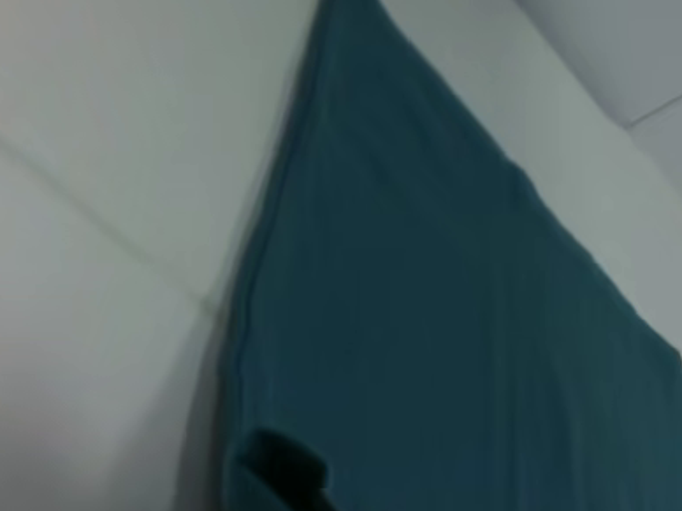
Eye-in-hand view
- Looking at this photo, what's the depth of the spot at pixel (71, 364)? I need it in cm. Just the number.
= 30.5
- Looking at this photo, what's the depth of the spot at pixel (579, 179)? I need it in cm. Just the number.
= 81.7
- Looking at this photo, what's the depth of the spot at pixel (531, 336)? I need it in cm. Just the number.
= 59.2
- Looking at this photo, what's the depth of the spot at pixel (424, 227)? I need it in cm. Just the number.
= 54.5
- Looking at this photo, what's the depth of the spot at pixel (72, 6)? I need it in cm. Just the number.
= 38.6
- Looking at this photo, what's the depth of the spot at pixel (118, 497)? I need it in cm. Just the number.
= 29.7
